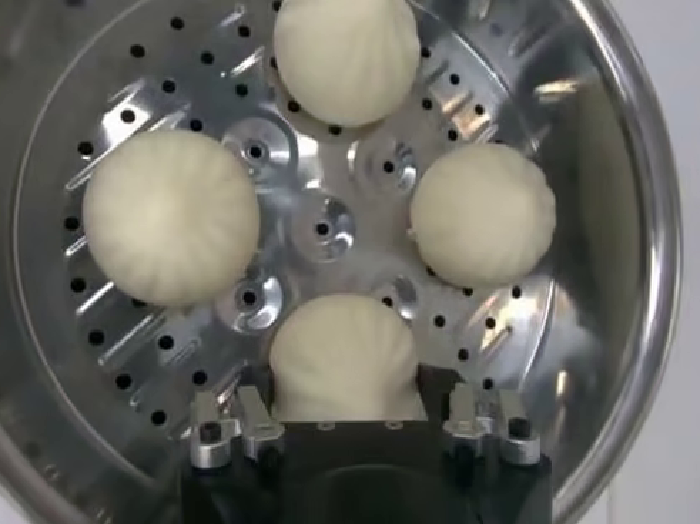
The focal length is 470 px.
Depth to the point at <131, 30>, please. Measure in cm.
21.9 centimetres
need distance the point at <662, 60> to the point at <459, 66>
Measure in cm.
28.9 centimetres
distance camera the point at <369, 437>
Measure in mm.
154 millimetres
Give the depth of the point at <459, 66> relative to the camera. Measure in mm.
268 millimetres
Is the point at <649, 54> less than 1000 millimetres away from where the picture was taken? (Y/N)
Y
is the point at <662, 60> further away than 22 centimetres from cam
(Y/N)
Y
